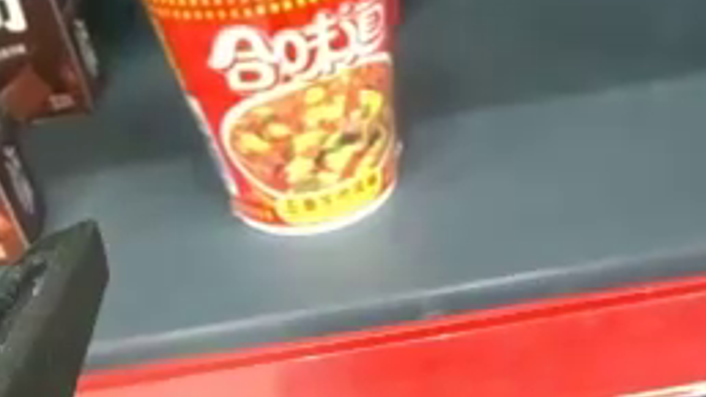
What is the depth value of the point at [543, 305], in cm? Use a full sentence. The z-distance from the camera to the point at [543, 305] is 29.4 centimeters.
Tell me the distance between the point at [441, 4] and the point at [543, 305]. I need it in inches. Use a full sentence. The distance of the point at [441, 4] from the point at [543, 305] is about 10.1 inches.
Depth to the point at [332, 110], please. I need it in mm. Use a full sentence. The depth of the point at [332, 110] is 312 millimeters.
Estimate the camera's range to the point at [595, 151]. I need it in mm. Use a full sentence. The distance from the camera to the point at [595, 151] is 359 millimeters.
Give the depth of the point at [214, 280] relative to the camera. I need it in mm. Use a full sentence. From the viewpoint of this photo, the point at [214, 280] is 325 millimeters away.
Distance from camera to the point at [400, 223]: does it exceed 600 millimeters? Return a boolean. false
